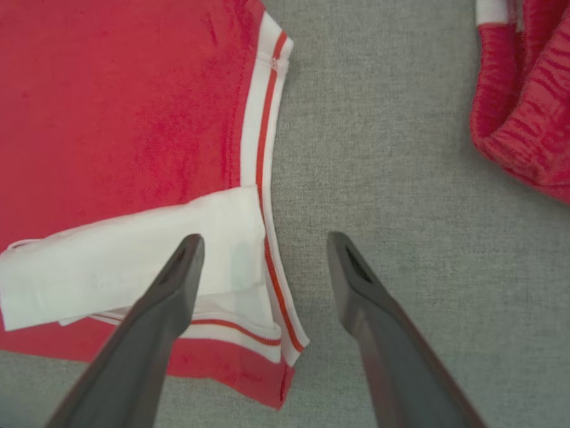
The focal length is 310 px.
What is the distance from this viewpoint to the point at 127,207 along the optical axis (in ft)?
0.520

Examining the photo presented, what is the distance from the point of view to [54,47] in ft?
0.529

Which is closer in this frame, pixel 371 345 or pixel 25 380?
pixel 371 345

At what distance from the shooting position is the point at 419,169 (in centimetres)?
15.2

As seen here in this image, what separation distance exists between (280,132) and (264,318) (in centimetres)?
9.0

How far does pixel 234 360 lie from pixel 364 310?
0.096 metres

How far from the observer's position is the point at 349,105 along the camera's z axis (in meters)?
0.154

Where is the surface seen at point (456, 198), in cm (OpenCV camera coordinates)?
(7.8, -0.7, 15.1)

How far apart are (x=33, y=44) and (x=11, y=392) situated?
0.214 meters

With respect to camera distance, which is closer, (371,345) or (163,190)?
(371,345)

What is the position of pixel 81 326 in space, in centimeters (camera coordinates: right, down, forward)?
(-11.3, 6.3, 16.0)

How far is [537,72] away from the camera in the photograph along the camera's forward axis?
0.120 metres

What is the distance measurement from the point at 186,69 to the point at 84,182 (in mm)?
84

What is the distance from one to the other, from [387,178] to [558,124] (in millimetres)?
64

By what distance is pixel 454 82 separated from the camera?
15.2 centimetres

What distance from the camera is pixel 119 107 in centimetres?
15.9

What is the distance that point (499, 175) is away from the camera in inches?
5.91

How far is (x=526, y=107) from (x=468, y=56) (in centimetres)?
4.8

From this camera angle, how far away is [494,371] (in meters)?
0.151

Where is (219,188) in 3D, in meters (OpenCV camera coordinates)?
(-0.033, -0.013, 0.153)
